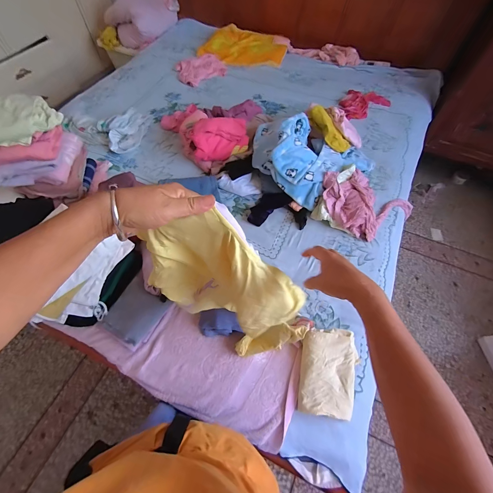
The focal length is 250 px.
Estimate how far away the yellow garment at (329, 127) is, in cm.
121.4
